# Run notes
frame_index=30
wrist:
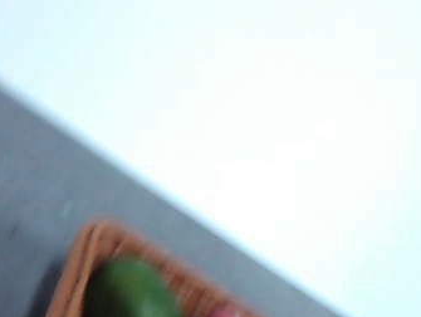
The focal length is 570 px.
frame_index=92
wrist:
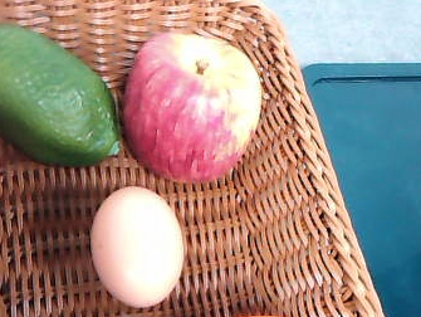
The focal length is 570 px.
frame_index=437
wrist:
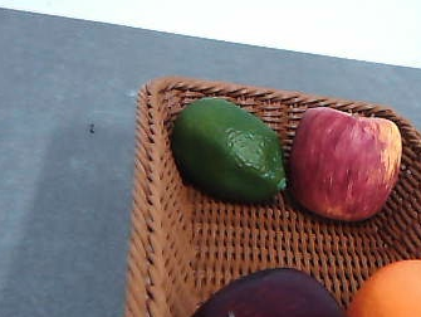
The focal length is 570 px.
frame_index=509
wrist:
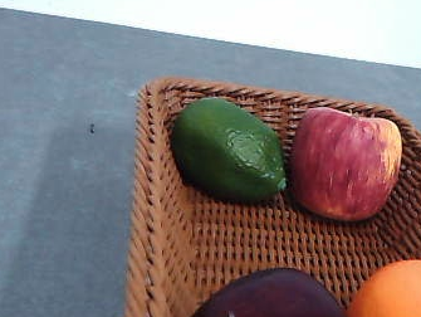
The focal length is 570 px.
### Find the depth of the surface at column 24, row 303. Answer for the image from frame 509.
Roughly 0.285 metres.

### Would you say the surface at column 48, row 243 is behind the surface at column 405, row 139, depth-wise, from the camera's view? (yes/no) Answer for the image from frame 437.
No.

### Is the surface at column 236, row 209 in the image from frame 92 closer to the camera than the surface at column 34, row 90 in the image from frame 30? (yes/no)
Yes.

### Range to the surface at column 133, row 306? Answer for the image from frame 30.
Roughly 0.365 metres.

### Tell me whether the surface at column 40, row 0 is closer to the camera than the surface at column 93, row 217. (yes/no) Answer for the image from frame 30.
No.

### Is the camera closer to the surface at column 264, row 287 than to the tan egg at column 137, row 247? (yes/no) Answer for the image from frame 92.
No.

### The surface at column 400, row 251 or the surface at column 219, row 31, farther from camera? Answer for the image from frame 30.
The surface at column 400, row 251.

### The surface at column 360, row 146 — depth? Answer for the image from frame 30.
Roughly 0.763 metres.

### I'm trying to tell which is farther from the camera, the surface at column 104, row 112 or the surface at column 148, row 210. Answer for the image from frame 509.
The surface at column 104, row 112.

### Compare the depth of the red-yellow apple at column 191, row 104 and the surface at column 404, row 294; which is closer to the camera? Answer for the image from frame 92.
The red-yellow apple at column 191, row 104.

